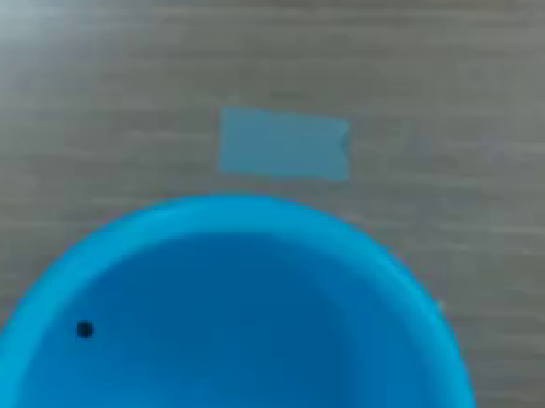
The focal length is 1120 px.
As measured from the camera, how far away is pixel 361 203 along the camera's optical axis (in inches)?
11.76

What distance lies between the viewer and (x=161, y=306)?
28.5 cm

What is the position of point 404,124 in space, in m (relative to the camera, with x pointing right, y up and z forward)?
(0.034, 0.021, 0.300)

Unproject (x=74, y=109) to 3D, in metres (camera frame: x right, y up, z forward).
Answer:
(-0.051, 0.025, 0.288)

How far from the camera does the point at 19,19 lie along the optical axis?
28.6 centimetres

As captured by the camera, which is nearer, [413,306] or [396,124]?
[413,306]

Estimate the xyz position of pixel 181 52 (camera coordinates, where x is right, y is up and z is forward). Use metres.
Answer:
(-0.024, 0.039, 0.292)

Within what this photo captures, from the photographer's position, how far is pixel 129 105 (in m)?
0.290

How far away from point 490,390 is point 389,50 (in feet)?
0.306

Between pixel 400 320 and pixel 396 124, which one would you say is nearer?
pixel 400 320

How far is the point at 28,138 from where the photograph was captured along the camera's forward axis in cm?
28.7

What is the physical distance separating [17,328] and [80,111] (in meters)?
0.090

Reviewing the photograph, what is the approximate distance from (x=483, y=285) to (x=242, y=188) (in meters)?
0.068

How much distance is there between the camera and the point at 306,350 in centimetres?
28.8

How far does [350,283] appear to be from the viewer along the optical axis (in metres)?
0.238

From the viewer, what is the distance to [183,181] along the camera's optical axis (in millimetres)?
292

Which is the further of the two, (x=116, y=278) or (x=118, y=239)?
(x=116, y=278)

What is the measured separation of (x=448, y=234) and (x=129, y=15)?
0.101m

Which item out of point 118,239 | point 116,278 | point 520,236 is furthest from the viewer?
point 520,236

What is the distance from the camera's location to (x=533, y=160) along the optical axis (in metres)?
0.305

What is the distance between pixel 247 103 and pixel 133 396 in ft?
0.267

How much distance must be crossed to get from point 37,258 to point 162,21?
69 millimetres

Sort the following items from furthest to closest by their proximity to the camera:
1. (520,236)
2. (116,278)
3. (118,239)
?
(520,236) > (116,278) > (118,239)
